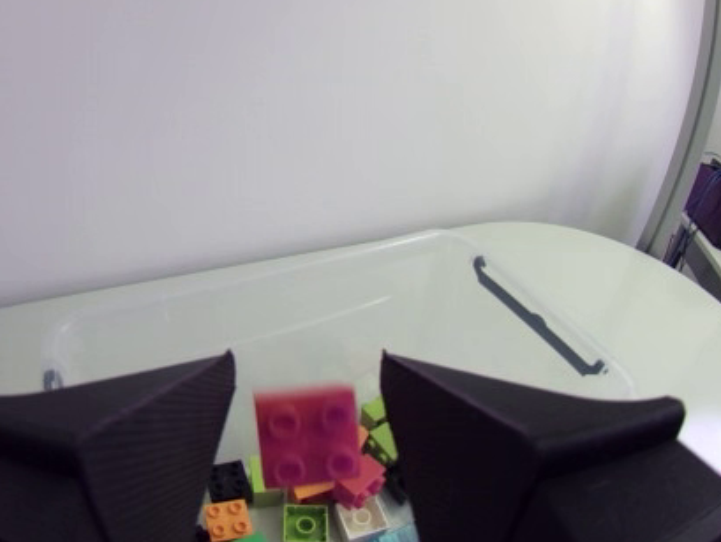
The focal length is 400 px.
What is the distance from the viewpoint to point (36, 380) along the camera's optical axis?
30.2 cm

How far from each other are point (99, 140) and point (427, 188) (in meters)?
0.476

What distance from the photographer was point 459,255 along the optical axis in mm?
288

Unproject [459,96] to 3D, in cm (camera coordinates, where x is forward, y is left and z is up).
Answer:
(55.0, -15.5, 25.9)

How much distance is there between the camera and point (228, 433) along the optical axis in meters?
0.266

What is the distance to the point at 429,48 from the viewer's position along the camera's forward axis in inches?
18.85

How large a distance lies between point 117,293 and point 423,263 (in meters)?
0.375

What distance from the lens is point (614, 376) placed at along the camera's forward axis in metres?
0.198

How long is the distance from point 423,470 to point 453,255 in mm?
225

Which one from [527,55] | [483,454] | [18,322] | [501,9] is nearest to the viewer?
[483,454]

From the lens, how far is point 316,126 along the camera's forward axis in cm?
47.1

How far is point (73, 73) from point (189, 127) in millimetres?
148

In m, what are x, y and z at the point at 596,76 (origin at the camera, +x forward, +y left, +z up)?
(0.688, -0.532, 0.408)

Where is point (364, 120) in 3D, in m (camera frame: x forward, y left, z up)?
(0.499, -0.008, 0.196)

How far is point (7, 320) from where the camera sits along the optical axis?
13.79 inches

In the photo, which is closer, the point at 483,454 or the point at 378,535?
the point at 483,454

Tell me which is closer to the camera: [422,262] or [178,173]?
[422,262]

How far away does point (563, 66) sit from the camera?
62.0 cm

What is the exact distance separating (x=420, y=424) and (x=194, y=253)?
469mm

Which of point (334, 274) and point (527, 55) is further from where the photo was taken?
point (527, 55)

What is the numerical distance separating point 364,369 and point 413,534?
13.7cm

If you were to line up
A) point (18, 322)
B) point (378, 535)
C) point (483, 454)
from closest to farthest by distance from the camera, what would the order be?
point (483, 454), point (378, 535), point (18, 322)

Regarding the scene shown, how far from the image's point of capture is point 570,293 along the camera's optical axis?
0.569 metres
